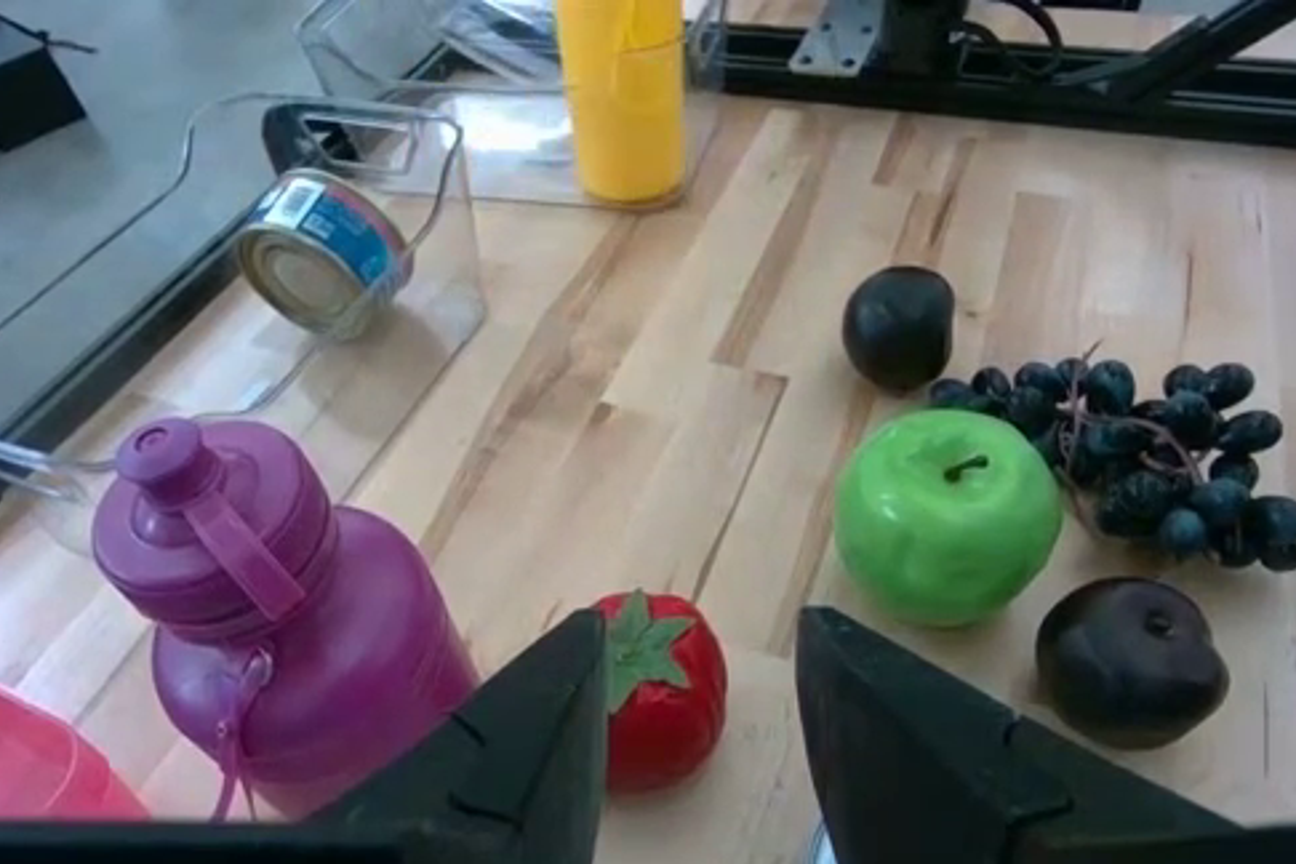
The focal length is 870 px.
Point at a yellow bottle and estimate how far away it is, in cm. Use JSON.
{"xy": [625, 57], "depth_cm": 49.3}
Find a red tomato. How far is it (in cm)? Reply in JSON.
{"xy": [665, 654], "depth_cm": 28.1}
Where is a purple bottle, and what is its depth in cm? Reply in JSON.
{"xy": [310, 654], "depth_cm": 19.6}
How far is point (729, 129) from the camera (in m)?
0.61
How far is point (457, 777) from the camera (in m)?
0.06
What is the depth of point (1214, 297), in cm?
45.1
